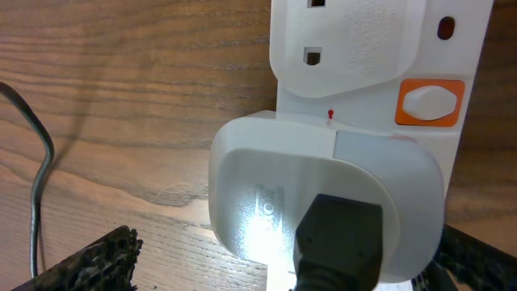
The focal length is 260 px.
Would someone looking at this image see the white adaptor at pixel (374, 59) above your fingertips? yes
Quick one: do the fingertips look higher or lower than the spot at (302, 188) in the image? lower
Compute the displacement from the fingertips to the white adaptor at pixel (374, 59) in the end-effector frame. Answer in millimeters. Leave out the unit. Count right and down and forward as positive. +38, -61, +16
